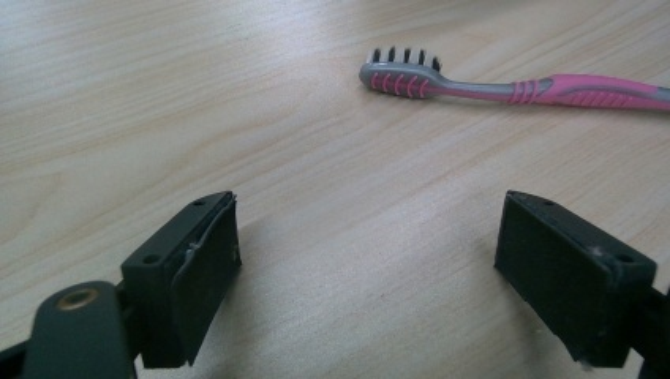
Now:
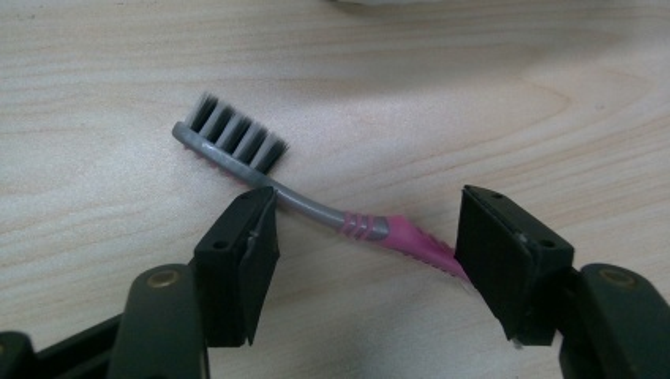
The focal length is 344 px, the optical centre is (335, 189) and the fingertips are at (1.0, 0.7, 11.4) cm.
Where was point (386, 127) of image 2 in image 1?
[496, 35]
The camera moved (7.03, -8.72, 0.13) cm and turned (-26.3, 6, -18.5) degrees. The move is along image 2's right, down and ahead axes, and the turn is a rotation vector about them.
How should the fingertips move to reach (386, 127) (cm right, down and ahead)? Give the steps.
Same point in image 1: (496, 35)
Lens distortion: small
Without the rotation = (496, 35) rotated by (26.3, -6, 18.5) degrees = (581, -117)
Disparity in y = -117 - 127 = -244 px
Pixels from centre = -117 - 189 = -306 px
Depth = (focal length × move down - pixels from centre × move ahead) / disparity = (344 × (-8.72) - (-306) × 0.13) / (-244) = (-2999.68 - (-39.78)) / (-244) = -2959.9 / (-244) = 12.1 cm
Right of the camera = (x - centre x) × depth / focal length = (386 - 335) × 12.1 / 344 = 1.8 cm
Down from the camera = (y - centre y) × depth / focal length = (127 - 189) × 12.1 / 344 = -2.2 cm
From the fingertips = (right, down, depth) - fingertips = (1.8, -2.2, 12.1) - (1.0, 0.7, 11.4) = (0.8, -2.9, 0.7) cm
If I closed now, would that point be between the fingertips? no
